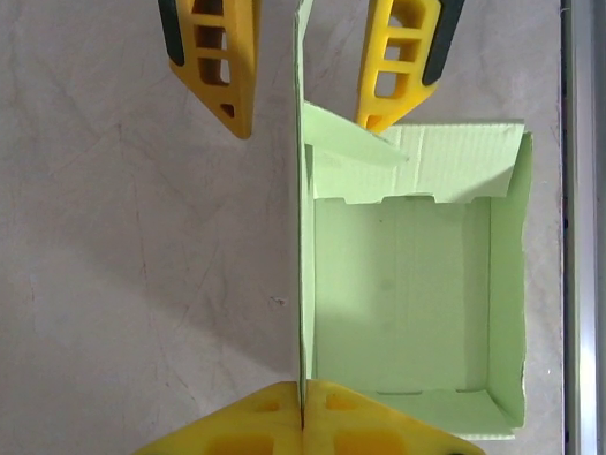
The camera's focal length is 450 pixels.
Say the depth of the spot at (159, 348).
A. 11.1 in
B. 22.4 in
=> A. 11.1 in
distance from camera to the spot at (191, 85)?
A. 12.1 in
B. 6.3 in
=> B. 6.3 in
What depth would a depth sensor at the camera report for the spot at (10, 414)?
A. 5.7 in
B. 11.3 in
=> B. 11.3 in
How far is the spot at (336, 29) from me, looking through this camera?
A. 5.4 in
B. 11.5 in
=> B. 11.5 in
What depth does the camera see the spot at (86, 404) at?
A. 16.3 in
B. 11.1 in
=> B. 11.1 in
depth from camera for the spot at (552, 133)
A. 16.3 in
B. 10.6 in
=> B. 10.6 in
